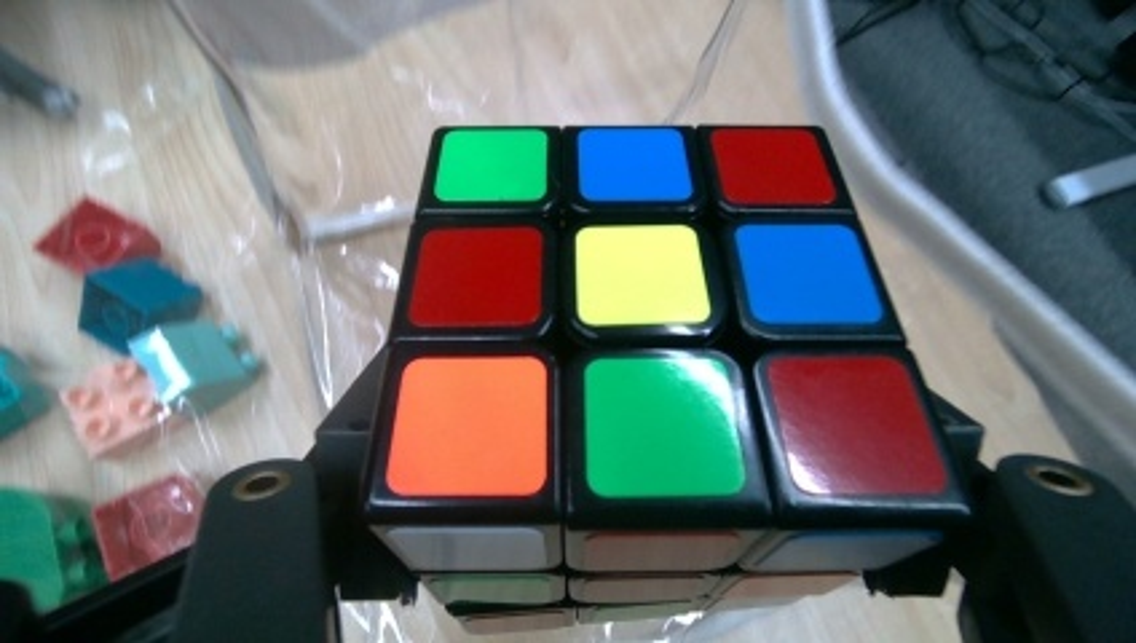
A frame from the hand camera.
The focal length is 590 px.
Roughly how far is the turquoise block near [191, 354] from the pink block near [111, 405] in the actual scene? (in cm) Round it. Don't use digits.
Four centimetres
6.5 centimetres of clearance, enough for the turquoise block near [191, 354]? Answer yes or no.
Yes
How far into the scene is the turquoise block near [191, 354], counting from the camera? (in cm) Round it. Don't use digits.
Twenty-four centimetres
Tell me how far into the scene the pink block near [111, 405] sits, measured from the camera. (in cm) Round it. Don't use digits.
Twenty-four centimetres
